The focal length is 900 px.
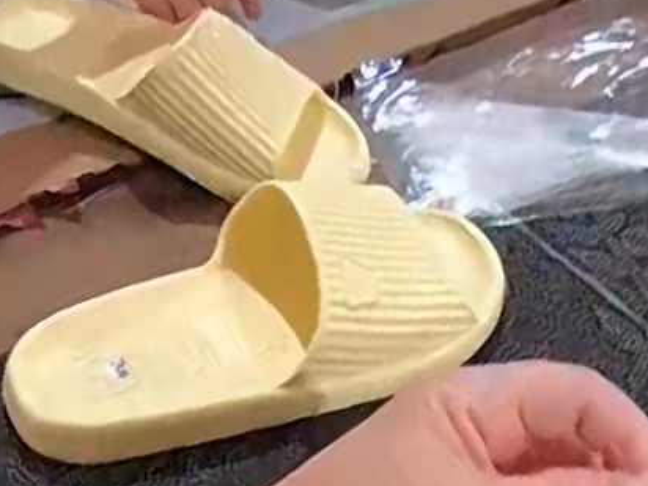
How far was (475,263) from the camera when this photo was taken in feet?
1.524

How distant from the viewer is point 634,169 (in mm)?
557

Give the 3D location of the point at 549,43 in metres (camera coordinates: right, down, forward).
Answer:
(0.149, -0.132, 0.635)

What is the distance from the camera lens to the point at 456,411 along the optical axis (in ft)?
0.843

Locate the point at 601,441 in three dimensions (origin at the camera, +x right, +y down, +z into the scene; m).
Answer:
(0.078, 0.056, 0.258)

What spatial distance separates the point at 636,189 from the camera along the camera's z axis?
54.8 cm

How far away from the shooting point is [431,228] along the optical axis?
473mm

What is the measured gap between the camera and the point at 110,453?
371mm

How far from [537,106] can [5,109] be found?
33.2cm

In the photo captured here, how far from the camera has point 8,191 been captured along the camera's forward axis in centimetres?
50.3

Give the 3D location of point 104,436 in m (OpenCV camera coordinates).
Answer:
(-0.093, 0.082, 0.370)

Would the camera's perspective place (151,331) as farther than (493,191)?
No

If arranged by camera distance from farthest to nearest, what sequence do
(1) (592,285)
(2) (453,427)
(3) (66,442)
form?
1. (1) (592,285)
2. (3) (66,442)
3. (2) (453,427)

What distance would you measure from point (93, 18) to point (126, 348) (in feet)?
0.856

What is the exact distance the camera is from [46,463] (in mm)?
365

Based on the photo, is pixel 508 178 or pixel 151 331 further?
pixel 508 178

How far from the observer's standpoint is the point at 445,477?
9.86 inches

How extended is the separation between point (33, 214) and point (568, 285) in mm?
290

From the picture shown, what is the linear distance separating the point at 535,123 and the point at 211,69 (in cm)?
20.4

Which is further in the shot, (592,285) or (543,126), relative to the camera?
(543,126)

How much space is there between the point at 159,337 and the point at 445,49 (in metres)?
0.353

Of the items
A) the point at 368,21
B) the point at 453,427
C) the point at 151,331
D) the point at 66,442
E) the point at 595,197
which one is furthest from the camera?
the point at 368,21

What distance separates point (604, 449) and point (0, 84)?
0.435 metres
